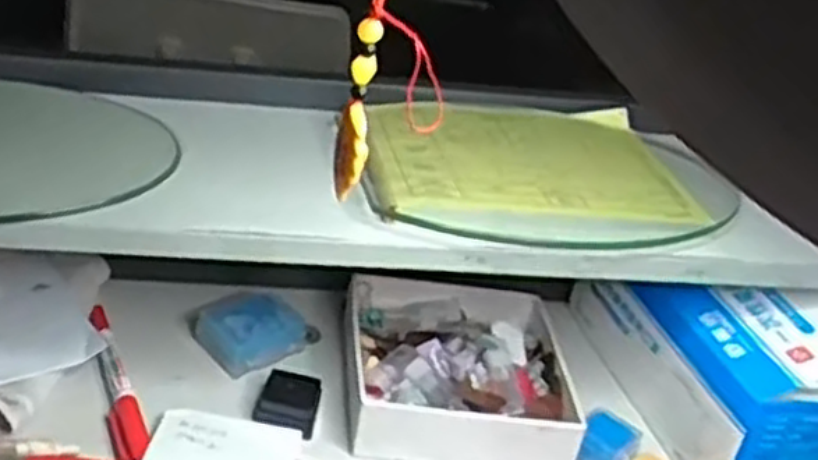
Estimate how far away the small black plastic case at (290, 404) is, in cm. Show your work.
Opposite edges: (260, 392), (318, 411)
True size ~ 3.5 cm
Apparent size = sqrt((318 - 260)**2 + (411 - 392)**2) = 61 px
Focal length ~ 970 px
Distance = focal length * true size / apparent size = 970 * 3.5 / 61 = 55.7 cm
